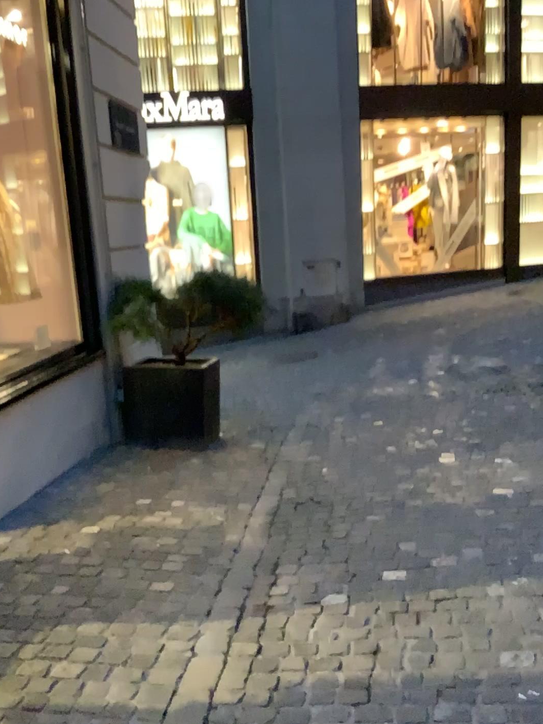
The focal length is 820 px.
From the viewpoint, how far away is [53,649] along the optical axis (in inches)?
110

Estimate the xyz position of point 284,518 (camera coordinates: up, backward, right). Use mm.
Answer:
(-801, -4160, 66)

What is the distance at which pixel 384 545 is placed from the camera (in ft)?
11.9

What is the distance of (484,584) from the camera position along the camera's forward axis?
122 inches

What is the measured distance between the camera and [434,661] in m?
2.56

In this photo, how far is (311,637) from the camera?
283cm

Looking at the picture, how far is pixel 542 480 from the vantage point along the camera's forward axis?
4.24 m

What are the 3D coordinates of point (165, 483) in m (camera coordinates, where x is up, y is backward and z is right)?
(-0.72, -4.81, -0.63)

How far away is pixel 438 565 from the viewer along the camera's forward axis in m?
3.34

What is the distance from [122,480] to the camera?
16.0 feet

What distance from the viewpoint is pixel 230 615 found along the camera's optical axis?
10.1 feet
